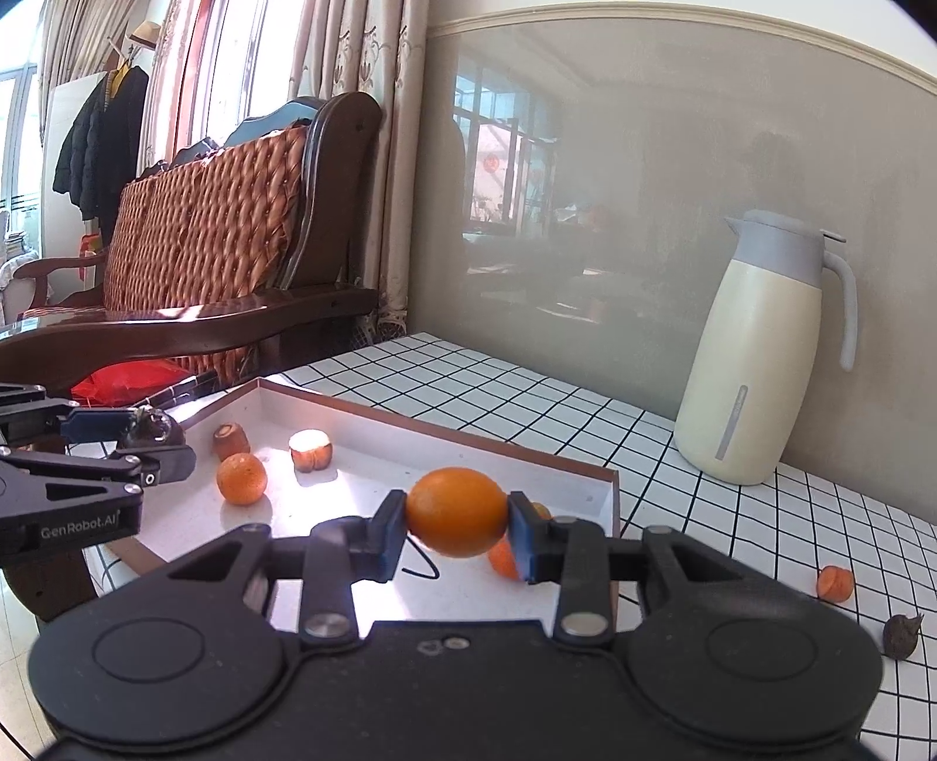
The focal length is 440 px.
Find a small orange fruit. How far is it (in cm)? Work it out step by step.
Position in the image: (457, 511)
Edge pixels: (456, 467), (456, 556)
Apparent size = 556 − 467 = 89 px
Physical size ≈ 2.8 cm
Depth = focal length × physical size ÷ apparent size = 440 × 2.8 ÷ 89 = 13.8 cm
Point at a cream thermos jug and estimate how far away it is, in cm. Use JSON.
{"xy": [746, 387], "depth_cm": 34.9}
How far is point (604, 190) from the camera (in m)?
0.513
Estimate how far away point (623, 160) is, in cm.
48.3
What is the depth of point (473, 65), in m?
0.554
